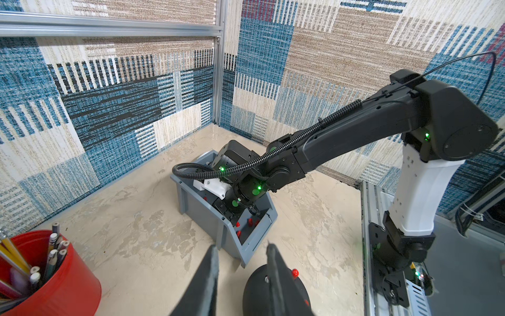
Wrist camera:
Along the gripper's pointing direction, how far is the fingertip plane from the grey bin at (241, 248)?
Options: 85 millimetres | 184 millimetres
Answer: 184 millimetres
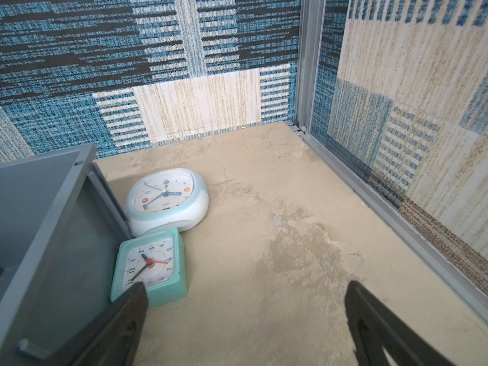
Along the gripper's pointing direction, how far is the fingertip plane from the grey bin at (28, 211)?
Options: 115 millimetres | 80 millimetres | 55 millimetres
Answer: 115 millimetres
